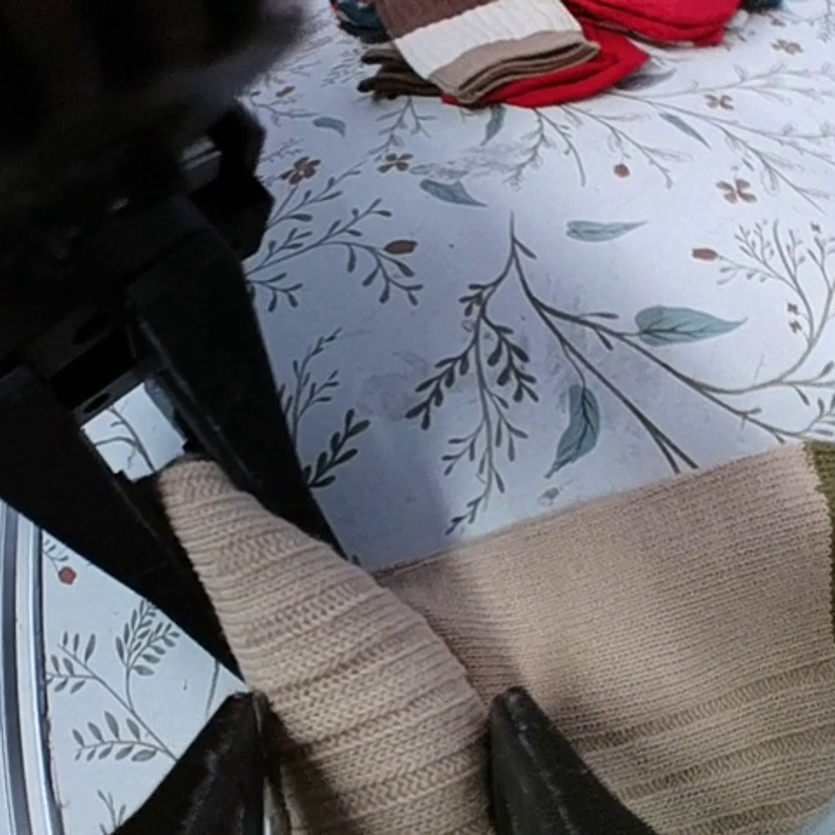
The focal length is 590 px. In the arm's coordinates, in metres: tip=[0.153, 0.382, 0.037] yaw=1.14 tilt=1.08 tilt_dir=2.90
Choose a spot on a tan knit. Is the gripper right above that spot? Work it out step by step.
Tan knit: pixel (381, 714)
Where the gripper would land: (374, 716)
Offset right in the image ~ 0.006 m
Offset up in the image ~ -0.001 m
Image right, in the arm's axes = (cos(yaw), sin(yaw)) = (cos(1.14), sin(1.14)) = (0.418, 0.909)
Image up, in the arm's axes = (-sin(yaw), cos(yaw)) = (-0.909, 0.418)
Move = offset right * image right + offset up * image up = 0.006 * (0.418, 0.909) + (-0.001) * (-0.909, 0.418) = (0.003, 0.005) m
Goal = tip + move = (0.153, 0.382) + (0.003, 0.005) = (0.156, 0.387) m
Distance to move = sqrt(0.003**2 + 0.005**2) = 0.006 m
Lined up (within 0.02 m)? 0.006 < 0.02, so yes
